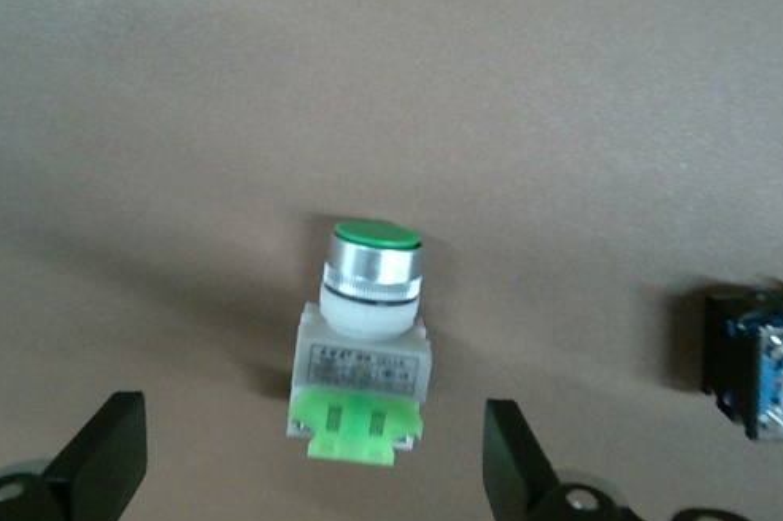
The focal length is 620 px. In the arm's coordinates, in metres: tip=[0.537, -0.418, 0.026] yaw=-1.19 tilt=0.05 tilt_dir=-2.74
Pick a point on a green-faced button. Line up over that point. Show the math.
Green-faced button: pixel (364, 332)
Going straight down, the gripper lands at: (315, 438)
Gap right in the image ~ 0.013 m
Gap up in the image ~ 0.028 m
Image right, in the arm's axes = (cos(yaw), sin(yaw)) = (cos(-1.19), sin(-1.19)) = (0.372, -0.928)
Image up, in the arm's axes = (-sin(yaw), cos(yaw)) = (0.928, 0.372)
Move = gap right * image right + gap up * image up = 0.013 * (0.372, -0.928) + 0.028 * (0.928, 0.372) = (0.031, -0.002) m
Target = tip + move = (0.537, -0.418) + (0.031, -0.002) = (0.568, -0.420) m
Distance to move = sqrt(0.031**2 + (-0.002)**2) = 0.031 m
Already lined up (within 0.02 m)? 0.031 >= 0.02, so no
